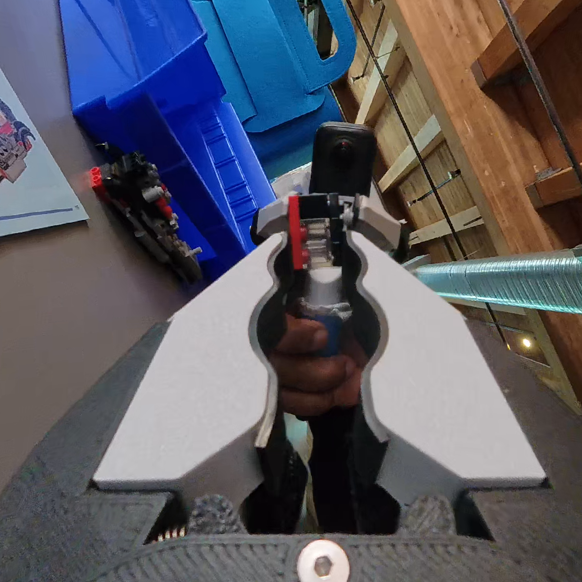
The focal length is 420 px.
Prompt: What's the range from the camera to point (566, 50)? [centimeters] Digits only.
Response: 300.1

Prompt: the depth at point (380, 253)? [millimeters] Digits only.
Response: 117

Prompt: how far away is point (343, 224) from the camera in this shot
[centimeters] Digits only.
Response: 13.9

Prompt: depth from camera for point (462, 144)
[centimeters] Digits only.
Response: 378.2

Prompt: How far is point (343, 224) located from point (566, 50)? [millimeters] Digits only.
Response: 3963

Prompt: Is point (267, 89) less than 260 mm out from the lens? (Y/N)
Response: N

